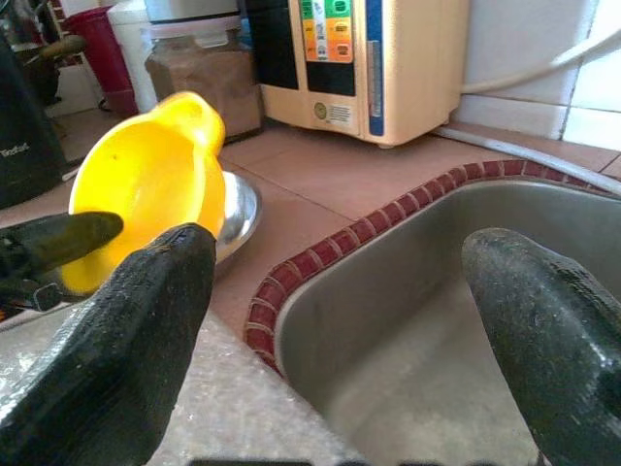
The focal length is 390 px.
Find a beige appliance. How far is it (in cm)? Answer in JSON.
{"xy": [370, 70], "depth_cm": 36.0}
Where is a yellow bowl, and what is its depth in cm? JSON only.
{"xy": [151, 172], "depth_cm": 28.5}
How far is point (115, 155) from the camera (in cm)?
27.4
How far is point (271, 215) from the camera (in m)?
0.333
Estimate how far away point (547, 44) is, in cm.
37.9
